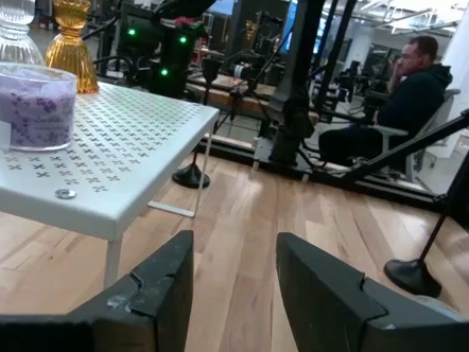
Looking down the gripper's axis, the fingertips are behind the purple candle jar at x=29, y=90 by 11.6 centimetres.
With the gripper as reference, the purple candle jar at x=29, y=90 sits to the left.
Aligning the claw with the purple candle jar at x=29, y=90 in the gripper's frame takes 11.9 centimetres left and 4.3 centimetres up.
